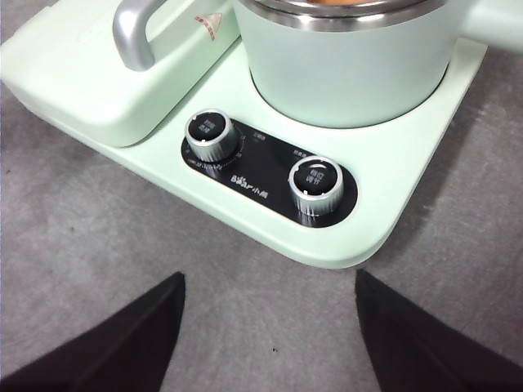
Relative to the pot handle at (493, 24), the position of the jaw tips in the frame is lower.
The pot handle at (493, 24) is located 20 centimetres from the end effector's fingertips.
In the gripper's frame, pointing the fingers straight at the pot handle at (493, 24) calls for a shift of 13 centimetres right and 9 centimetres up.
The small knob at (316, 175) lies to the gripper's right.
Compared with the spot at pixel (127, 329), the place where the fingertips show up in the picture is higher.
